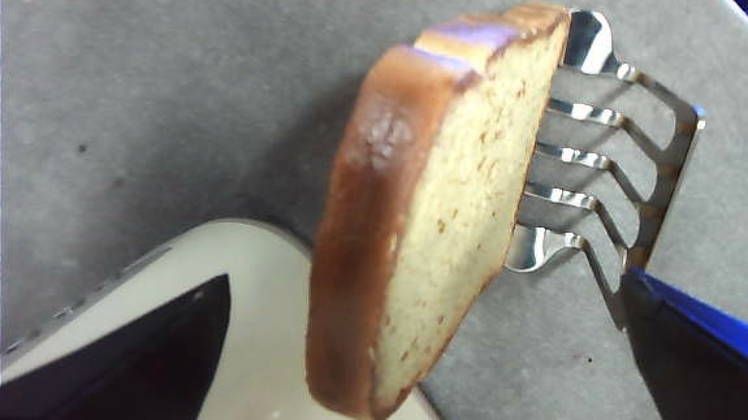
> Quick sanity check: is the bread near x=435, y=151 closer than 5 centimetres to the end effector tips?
yes
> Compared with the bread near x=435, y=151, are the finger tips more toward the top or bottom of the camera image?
bottom
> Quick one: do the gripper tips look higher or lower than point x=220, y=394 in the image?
higher
